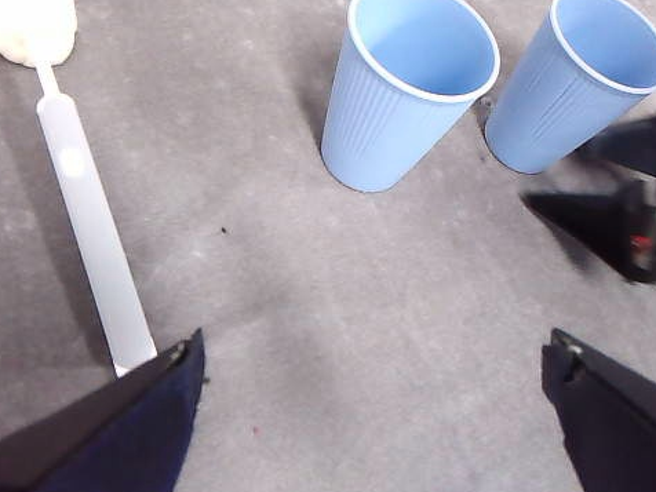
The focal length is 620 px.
From the camera's view, which way, right or left, would the gripper need to slide to meet the handle?
=> Left
Scanning the image column by column from left to right, which do you reach first, the handle or the cup?
=> The handle
A graduated filter darkens the photo progressively toward its top edge. Which of the handle or the cup gets darkened more?
=> The cup
